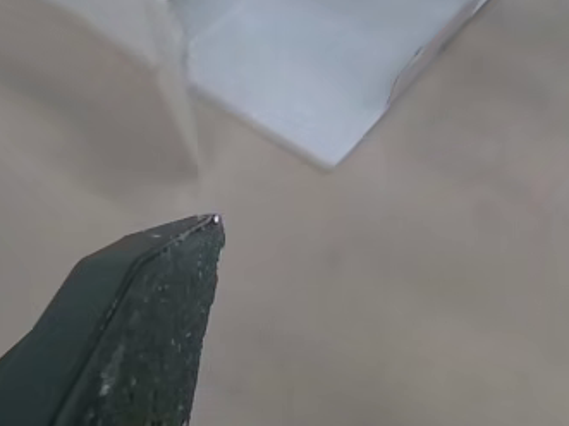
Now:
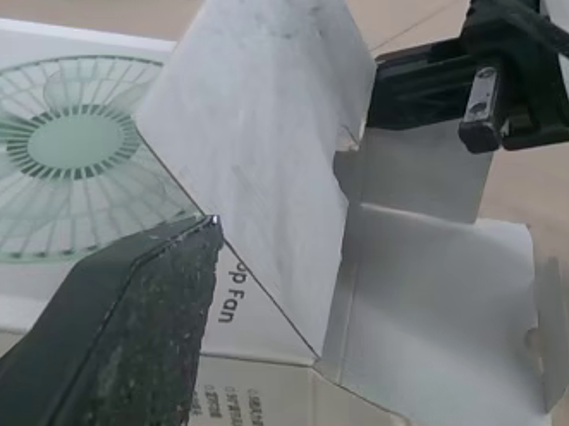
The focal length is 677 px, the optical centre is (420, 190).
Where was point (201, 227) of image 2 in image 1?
on the gripper
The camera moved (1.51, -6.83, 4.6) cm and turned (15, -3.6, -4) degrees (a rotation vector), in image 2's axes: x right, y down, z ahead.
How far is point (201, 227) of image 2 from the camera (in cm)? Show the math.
Match in image 1: it moves with the camera, so can't triangulate
Depth ≈ 9.5 cm
